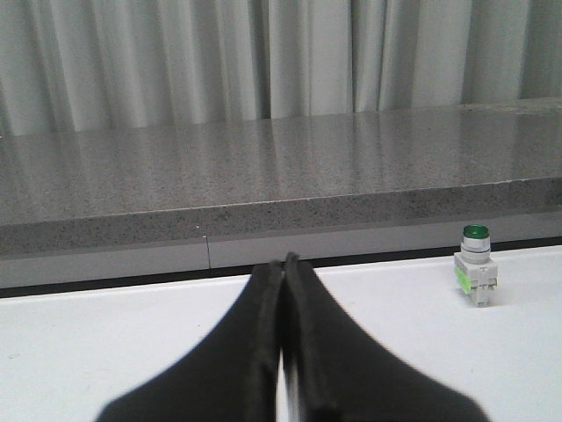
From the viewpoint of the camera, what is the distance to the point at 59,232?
1.660ft

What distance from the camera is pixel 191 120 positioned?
1147 mm

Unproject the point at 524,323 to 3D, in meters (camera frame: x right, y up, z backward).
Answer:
(0.236, -0.128, -0.421)

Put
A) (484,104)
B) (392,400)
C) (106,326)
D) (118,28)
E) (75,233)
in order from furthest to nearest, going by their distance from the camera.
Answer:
(484,104)
(118,28)
(75,233)
(106,326)
(392,400)

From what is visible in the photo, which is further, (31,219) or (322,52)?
(322,52)

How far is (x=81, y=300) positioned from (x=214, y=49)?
0.777 meters

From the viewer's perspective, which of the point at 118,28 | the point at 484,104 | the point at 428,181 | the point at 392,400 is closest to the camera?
the point at 392,400

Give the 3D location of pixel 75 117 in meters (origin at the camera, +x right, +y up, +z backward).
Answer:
(-0.519, 0.186, -1.090)

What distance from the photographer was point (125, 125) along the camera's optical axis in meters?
1.135

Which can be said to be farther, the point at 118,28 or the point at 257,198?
the point at 118,28

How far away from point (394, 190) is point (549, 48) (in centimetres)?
95.0

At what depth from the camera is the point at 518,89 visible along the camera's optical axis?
1.184 m

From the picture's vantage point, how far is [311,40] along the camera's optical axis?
1.084m

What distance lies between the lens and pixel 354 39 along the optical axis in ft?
3.627

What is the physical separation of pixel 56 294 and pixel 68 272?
2.9 centimetres

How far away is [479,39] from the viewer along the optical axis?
3.848 ft

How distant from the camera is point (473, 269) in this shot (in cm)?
43.5

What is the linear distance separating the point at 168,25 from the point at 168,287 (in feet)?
2.499

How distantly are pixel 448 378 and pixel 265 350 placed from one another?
0.342 m

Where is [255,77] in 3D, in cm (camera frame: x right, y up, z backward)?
(-6.8, 29.2, -111.0)

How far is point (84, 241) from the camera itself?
513 millimetres

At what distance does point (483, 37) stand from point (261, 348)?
1.304 m

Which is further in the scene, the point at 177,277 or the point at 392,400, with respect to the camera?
the point at 177,277
